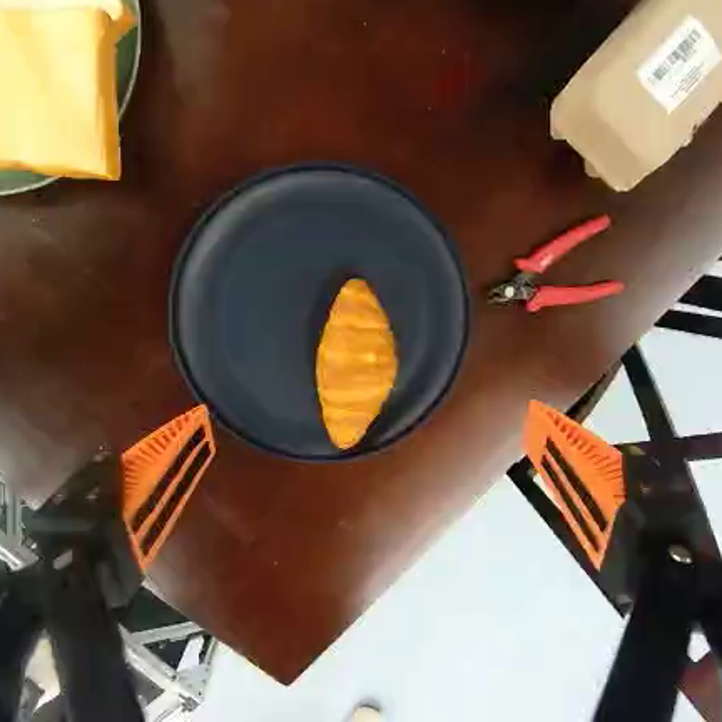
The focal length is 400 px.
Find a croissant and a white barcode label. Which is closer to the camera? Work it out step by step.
Croissant: at (356, 365), depth ≈ 32.2 cm
White barcode label: at (679, 66), depth ≈ 28.1 cm
Comparison: 28.1 < 32.2
Answer: white barcode label
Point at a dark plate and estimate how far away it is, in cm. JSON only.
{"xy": [228, 305], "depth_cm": 35.6}
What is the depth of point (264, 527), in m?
0.391
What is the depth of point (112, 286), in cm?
35.1
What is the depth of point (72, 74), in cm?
28.3
